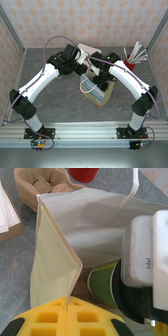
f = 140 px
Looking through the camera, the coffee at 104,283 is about 19.0 centimetres away.
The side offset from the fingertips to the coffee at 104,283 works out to 5.1 centimetres right.
